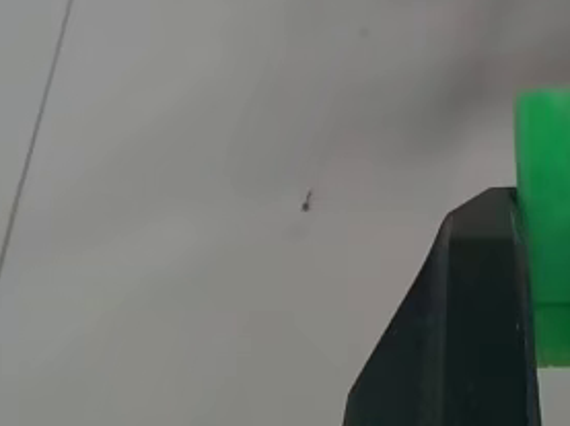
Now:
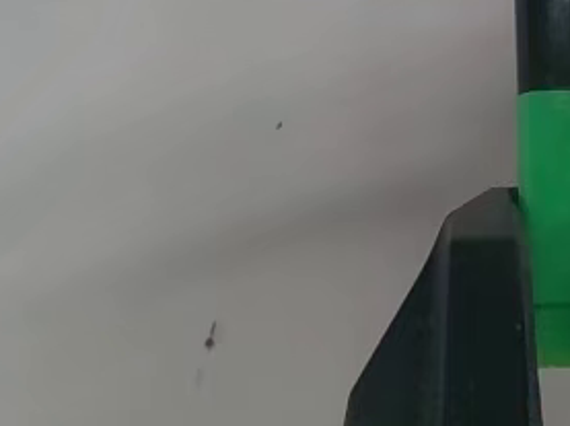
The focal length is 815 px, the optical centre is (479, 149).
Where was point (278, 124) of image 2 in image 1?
[359, 35]
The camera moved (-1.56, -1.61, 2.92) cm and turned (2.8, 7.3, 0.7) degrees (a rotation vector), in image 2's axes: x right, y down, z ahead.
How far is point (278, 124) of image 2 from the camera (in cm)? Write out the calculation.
Same point in image 1: (359, 35)
Lens distortion: small
Without the rotation = (359, 35) rotated by (-2.8, -7.3, -0.7) degrees = (250, 75)
Disparity in y = 75 − 124 = -49 px
Pixels from centre = 75 − 149 = -74 px
Depth = (focal length × move down − pixels from centre × move ahead) / disparity = (815 × (-1.61) − (-74) × 2.92) / (-49) = (-1312.15 − (-216.08)) / (-49) = -1096.07 / (-49) = 22.4 cm
